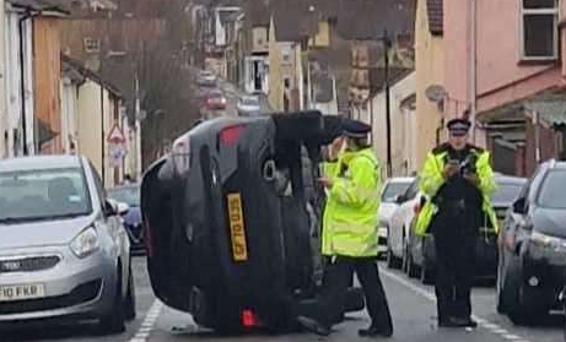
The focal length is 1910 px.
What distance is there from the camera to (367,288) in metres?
16.3

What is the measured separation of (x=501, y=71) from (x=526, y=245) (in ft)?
115

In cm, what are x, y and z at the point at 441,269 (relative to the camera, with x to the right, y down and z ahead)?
(142, 88, 1720)

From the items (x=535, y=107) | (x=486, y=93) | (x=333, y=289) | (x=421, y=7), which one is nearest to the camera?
(x=333, y=289)

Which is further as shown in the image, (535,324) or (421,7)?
(421,7)

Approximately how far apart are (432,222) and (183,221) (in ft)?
7.52

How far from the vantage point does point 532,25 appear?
52399mm

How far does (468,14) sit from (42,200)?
3496cm

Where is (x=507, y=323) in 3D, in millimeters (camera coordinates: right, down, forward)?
(2181, 1478, 18554)

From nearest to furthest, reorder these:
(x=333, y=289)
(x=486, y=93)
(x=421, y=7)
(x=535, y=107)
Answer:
(x=333, y=289), (x=535, y=107), (x=486, y=93), (x=421, y=7)

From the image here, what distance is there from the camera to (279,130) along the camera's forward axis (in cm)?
1647

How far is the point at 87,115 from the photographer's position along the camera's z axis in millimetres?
71377

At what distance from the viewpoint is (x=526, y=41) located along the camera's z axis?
5290 cm

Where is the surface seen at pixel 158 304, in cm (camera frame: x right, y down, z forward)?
(-146, 158, 2258)

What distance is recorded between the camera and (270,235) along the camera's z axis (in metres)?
16.2

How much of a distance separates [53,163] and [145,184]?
2121 mm

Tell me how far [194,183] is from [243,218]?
1.73 feet

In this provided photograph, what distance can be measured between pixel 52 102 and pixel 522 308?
4152 centimetres

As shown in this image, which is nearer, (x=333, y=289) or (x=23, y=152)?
(x=333, y=289)

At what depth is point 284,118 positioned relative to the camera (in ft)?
54.0

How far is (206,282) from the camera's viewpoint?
16372mm

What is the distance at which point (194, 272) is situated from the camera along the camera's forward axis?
1645 cm
